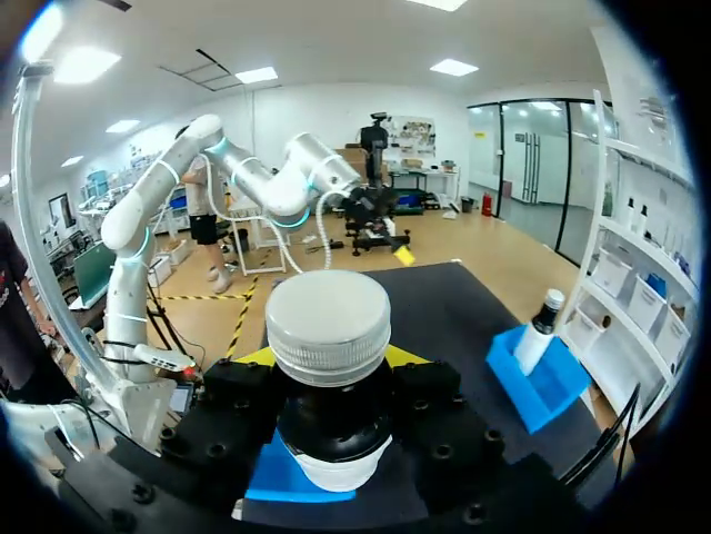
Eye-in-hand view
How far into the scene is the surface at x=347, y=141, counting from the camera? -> Its depth is about 13.0 feet.
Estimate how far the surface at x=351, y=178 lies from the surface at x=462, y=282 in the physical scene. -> Roughly 1.7 feet.
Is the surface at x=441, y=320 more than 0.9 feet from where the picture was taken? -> Yes.
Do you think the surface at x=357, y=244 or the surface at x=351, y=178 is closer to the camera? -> Pretty sure it's the surface at x=351, y=178.
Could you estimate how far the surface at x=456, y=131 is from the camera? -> Somewhere near 13.2 feet.
